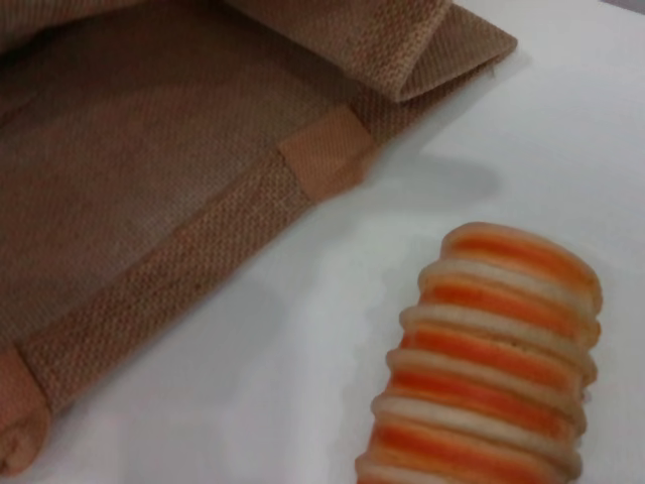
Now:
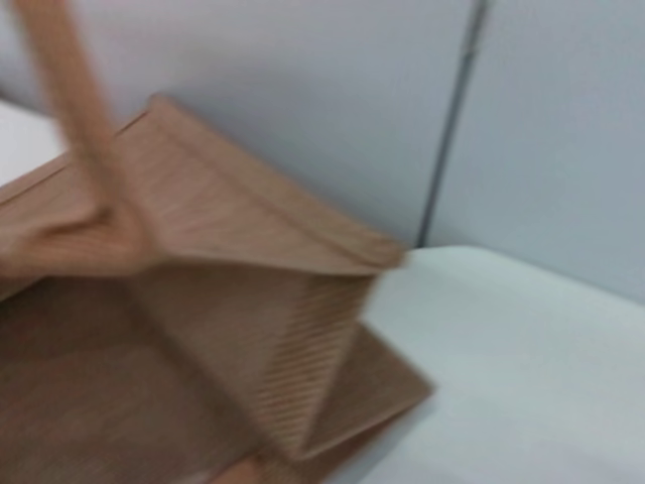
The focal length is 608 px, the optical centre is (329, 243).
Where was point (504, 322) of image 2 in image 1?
out of view
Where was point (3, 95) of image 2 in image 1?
out of view
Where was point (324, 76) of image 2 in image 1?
out of view
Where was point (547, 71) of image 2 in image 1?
out of view
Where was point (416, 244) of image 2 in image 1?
out of view
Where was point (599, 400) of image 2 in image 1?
out of view
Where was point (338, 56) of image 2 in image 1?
out of view
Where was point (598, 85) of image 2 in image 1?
out of view
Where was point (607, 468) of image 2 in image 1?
out of view
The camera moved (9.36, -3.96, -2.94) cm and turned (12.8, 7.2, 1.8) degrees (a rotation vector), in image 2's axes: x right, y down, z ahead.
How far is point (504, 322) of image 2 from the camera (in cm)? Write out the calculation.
Match in image 1: out of view, so can't triangulate
Estimated depth ≈ 31.3 cm
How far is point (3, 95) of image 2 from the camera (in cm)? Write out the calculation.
Match in image 1: out of view, so can't triangulate
Estimated depth ≈ 46.4 cm
